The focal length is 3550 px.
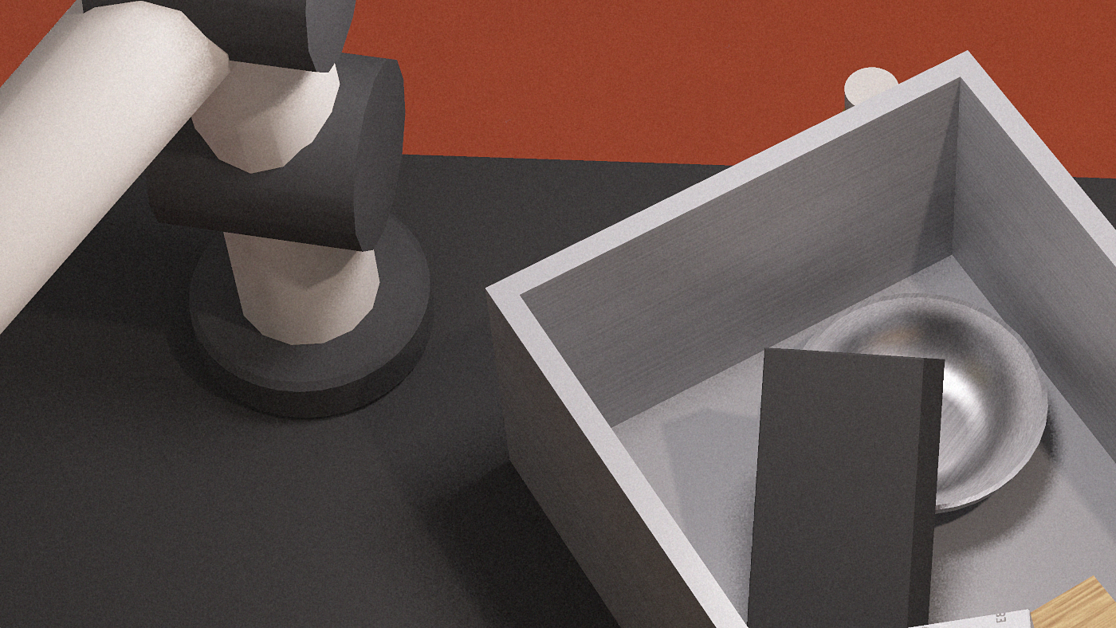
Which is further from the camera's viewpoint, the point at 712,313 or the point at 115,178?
the point at 712,313

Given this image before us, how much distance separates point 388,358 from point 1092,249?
0.408 m

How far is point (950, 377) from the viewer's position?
2005 millimetres

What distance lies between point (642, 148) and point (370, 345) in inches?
37.20

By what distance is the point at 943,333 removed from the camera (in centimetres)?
200.5

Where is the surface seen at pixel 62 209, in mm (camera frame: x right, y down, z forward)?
(-245, -52, 1752)

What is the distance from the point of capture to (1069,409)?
199.4cm

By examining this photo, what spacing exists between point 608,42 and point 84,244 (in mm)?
960

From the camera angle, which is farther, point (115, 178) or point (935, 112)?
point (935, 112)

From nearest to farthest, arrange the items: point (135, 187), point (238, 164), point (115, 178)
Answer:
1. point (115, 178)
2. point (238, 164)
3. point (135, 187)

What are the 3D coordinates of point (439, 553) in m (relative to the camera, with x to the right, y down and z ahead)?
(-0.066, 0.133, 1.971)

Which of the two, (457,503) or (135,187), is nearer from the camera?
(457,503)

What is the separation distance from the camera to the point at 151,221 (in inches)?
83.22

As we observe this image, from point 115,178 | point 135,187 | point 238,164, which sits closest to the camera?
point 115,178

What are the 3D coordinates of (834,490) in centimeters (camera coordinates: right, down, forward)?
(14.5, 9.3, 186.0)

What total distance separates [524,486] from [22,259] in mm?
363

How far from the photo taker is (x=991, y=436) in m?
1.981

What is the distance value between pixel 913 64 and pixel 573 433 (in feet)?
3.920

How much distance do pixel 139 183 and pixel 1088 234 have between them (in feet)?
1.955

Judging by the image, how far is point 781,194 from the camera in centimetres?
191.7

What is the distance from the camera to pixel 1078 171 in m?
2.884

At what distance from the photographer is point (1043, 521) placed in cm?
195.4

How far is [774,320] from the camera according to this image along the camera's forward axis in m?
2.012
